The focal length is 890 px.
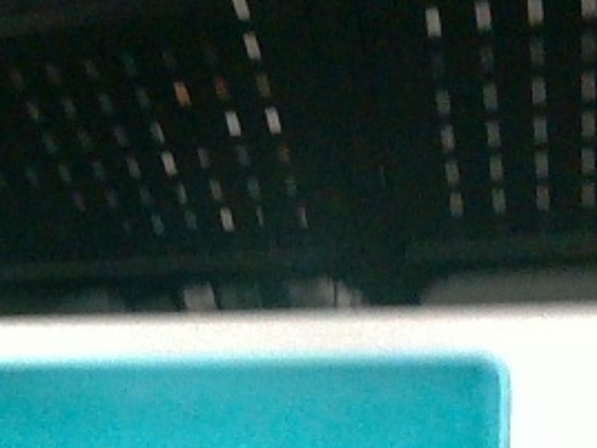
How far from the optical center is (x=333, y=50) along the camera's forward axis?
72.7cm

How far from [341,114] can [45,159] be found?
0.281 meters

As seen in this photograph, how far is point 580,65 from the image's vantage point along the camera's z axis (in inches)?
27.57

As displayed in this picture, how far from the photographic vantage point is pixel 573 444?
41.5 centimetres

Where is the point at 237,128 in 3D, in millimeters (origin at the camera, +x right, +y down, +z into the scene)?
(-55, -83, 791)

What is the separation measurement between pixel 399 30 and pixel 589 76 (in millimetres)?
148

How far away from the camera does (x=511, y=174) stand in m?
0.769

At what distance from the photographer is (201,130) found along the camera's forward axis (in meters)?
0.795

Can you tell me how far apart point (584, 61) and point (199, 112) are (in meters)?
0.315

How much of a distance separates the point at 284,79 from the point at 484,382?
45.3cm

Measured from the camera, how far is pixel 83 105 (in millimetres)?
795

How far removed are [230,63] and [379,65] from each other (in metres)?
0.122

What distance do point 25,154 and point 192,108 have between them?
173 millimetres

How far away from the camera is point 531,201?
0.783 meters

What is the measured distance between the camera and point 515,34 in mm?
693

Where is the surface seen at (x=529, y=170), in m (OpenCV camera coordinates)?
(0.192, -0.043, 0.769)

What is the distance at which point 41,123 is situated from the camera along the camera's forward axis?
81.1 centimetres

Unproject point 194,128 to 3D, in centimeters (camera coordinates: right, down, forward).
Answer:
(-9.2, -8.4, 79.5)
